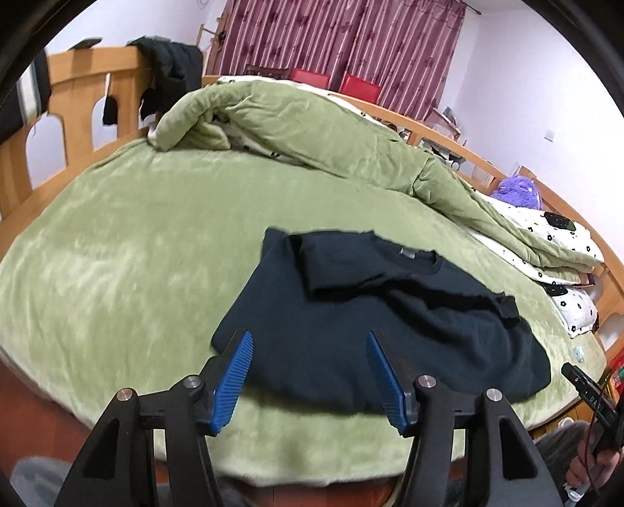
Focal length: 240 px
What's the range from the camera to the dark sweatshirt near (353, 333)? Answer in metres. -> 0.255 m
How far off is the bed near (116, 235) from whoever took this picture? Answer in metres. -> 0.312 m
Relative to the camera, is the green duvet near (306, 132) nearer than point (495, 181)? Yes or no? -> yes
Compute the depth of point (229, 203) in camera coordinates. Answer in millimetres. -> 462 mm
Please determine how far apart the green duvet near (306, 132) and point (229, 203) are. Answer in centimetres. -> 40.2 cm
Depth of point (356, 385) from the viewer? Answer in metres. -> 0.212 m
